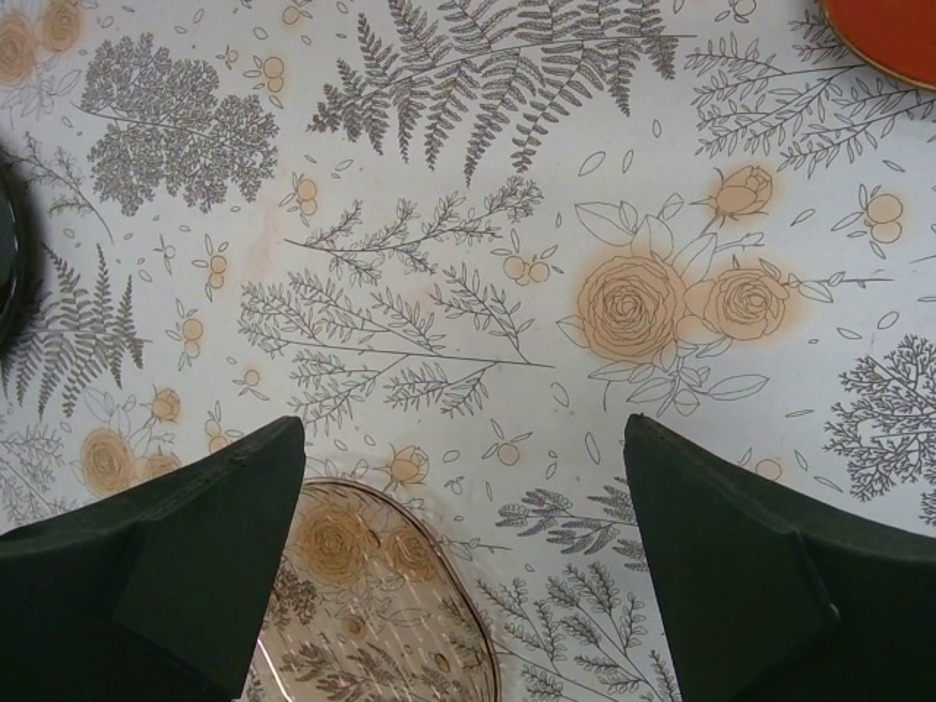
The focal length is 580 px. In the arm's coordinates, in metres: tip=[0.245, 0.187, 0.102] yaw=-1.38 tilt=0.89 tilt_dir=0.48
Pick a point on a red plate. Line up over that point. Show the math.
Red plate: pixel (892, 32)
Spot straight below the gripper: (540, 396)
Offset right in the image ≈ 0.114 m
Offset up in the image ≈ 0.116 m
Image right, in the arm's axes = (cos(yaw), sin(yaw)) = (cos(-1.38), sin(-1.38)) = (0.190, -0.982)
Image up, in the arm's axes = (-sin(yaw), cos(yaw)) = (0.982, 0.190)
Move = offset right × image right + offset up × image up = 0.114 × (0.190, -0.982) + 0.116 × (0.982, 0.190) = (0.136, -0.090) m
Target = tip + move = (0.245, 0.187) + (0.136, -0.090) = (0.381, 0.097) m
Distance to move = √(0.136² + (-0.090)²) = 0.163 m
Lined up before the move (within 0.02 m)? 0.163 ≥ 0.02, so no
